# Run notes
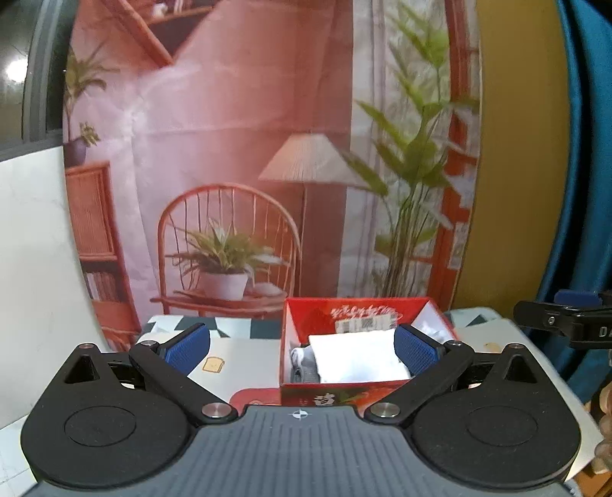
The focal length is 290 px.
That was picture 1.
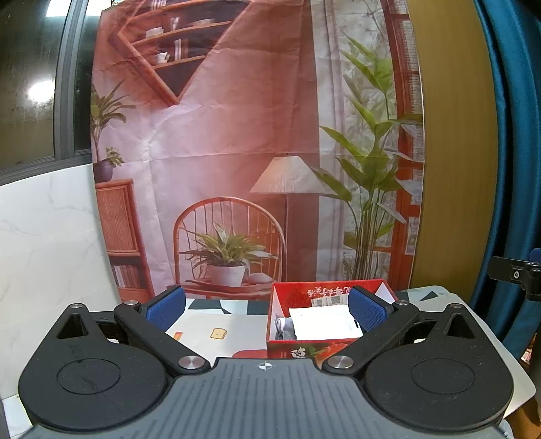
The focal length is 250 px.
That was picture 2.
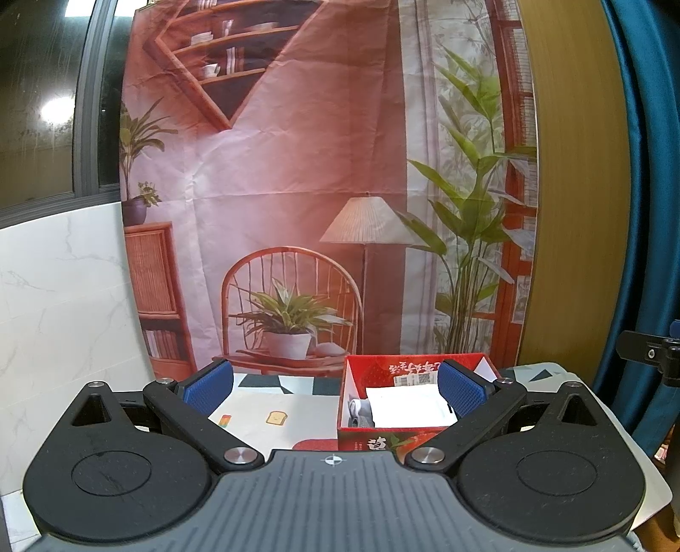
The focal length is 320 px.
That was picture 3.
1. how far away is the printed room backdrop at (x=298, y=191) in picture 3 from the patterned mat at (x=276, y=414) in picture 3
0.552 m
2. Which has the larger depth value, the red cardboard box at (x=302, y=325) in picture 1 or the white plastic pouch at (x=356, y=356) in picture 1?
the red cardboard box
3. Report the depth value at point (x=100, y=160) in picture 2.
0.822 m
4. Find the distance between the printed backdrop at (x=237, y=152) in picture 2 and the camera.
0.797 m
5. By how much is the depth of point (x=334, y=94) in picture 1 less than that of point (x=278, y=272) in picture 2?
0.296 m
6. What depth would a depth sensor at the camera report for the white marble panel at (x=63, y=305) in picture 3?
0.837 m
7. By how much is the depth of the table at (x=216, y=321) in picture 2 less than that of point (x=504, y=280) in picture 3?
0.126 m
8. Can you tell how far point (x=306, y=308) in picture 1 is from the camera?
0.566 m
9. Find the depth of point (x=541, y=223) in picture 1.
0.618 m
